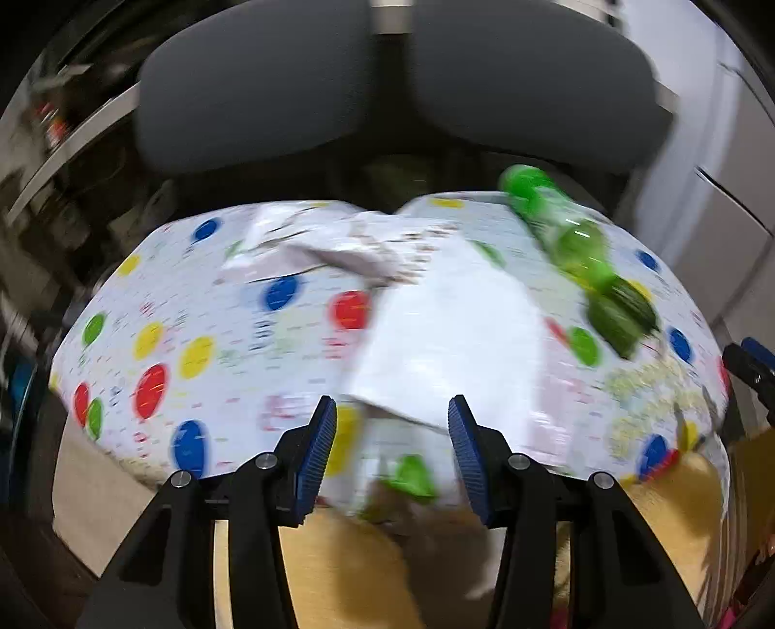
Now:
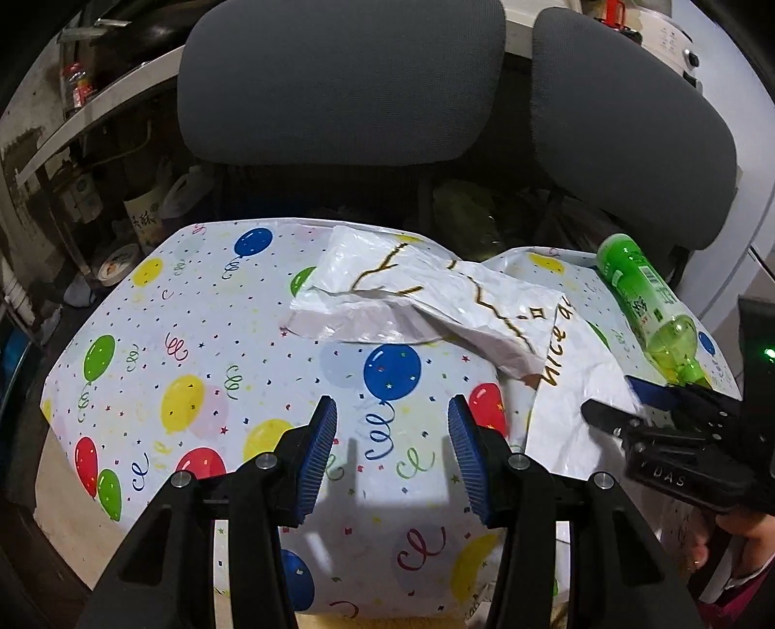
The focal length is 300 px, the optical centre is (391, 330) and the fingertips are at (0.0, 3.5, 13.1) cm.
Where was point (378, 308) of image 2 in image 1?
[276, 252]
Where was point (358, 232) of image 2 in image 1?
[276, 206]
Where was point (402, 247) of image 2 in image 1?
[307, 209]
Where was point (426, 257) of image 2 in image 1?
[329, 213]
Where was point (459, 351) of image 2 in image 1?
[336, 271]
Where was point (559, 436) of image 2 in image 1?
[409, 324]
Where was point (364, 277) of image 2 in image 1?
[268, 234]
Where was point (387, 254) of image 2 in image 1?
[289, 216]
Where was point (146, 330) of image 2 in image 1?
[127, 302]
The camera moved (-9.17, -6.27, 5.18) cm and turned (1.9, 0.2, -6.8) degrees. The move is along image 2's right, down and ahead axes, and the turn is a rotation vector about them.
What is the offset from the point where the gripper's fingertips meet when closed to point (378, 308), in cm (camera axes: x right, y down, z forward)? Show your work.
In image 1: (276, 252)
Lens distortion: too large to triangulate
Depth by eye ~ 21.7 cm
Right of the camera = (x - centre x) * depth / focal length = (378 - 391) * 21.7 / 300 = -0.9 cm
Down from the camera = (y - centre y) * depth / focal length = (308 - 330) * 21.7 / 300 = -1.6 cm
From the fingertips = (right, down, depth) - fingertips = (-0.9, -1.6, 21.7) - (0.0, 3.5, 13.1) = (-0.9, -5.1, 8.6) cm
Would the fingertips close on that exact spot? no
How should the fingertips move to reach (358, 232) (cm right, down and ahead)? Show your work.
In image 1: (276, 206)
Lens distortion: too large to triangulate
Depth by eye ~ 27.2 cm
Right of the camera ~ -3.1 cm
Down from the camera ~ -9.3 cm
From the fingertips = (right, down, depth) - fingertips = (-3.1, -9.3, 27.2) - (0.0, 3.5, 13.1) = (-3.1, -12.8, 14.1) cm
Would the fingertips close on that exact spot? no
